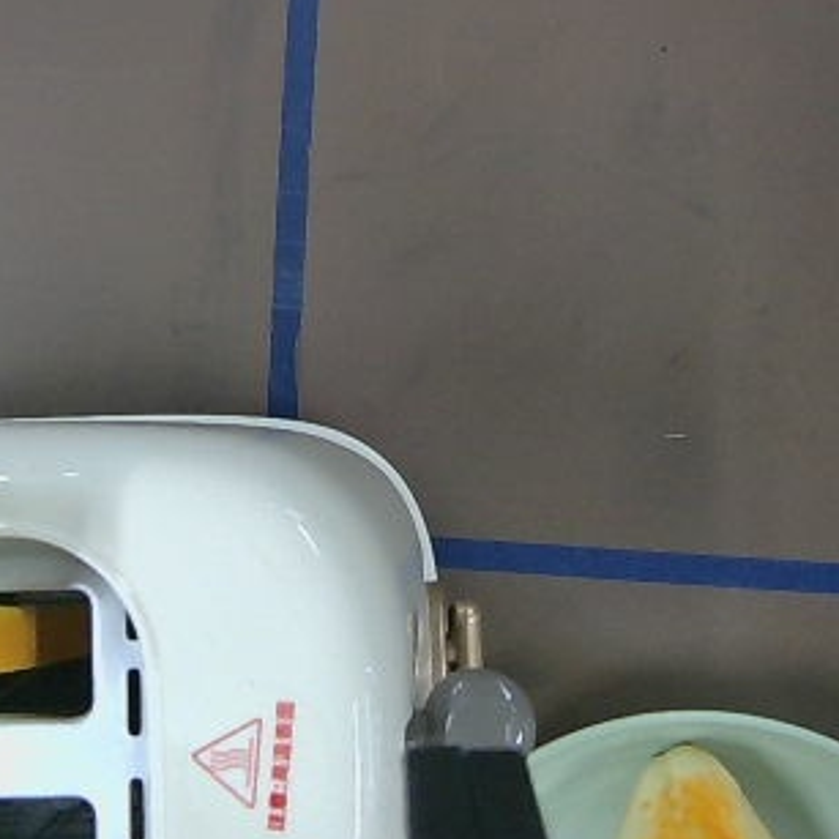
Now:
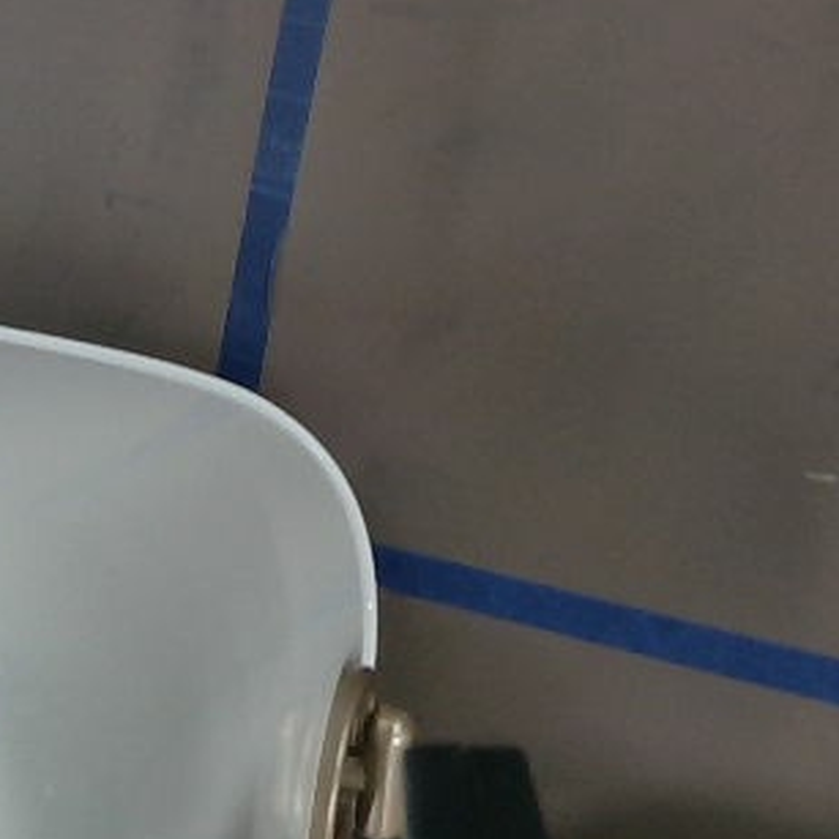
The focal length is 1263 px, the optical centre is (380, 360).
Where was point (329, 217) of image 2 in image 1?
[328, 317]
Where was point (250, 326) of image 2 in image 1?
[285, 400]
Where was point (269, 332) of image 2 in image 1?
[299, 401]
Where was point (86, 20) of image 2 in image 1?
[144, 212]
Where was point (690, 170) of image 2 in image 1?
[558, 252]
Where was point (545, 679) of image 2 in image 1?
[522, 606]
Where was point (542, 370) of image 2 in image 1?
[485, 396]
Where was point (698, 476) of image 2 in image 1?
[598, 449]
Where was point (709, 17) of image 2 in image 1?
[553, 156]
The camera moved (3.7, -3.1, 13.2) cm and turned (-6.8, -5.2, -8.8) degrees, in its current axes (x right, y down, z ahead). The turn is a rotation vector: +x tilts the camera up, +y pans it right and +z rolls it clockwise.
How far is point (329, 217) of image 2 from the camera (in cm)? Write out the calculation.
Match in image 1: (328, 317)
Lens distortion: small
Corrected for the turn = (328, 317) rotated by (6.8, 5.2, 8.8) degrees = (461, 167)
Shift in x = 461 - 329 = 132 px
Pixels from centre = 461 - 380 = 81 px
Depth = (focal length * move right - pixels from centre * move ahead) / shift = (1263 * 3.7 - 81 * 13.2) / 132 = (4673.1 - 1069.2) / 132 = 3603.9 / 132 = 27.3 cm
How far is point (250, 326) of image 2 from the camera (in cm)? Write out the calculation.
Match in image 1: (285, 400)
Lens distortion: small
Corrected for the turn = (285, 400) rotated by (6.8, 5.2, 8.8) degrees = (406, 244)
Shift in x = 406 - 250 = 156 px
Pixels from centre = 406 - 380 = 26 px
Depth = (focal length * move right - pixels from centre * move ahead) / shift = (1263 * 3.7 - 26 * 13.2) / 156 = (4673.1 - 343.2) / 156 = 4329.9 / 156 = 27.8 cm
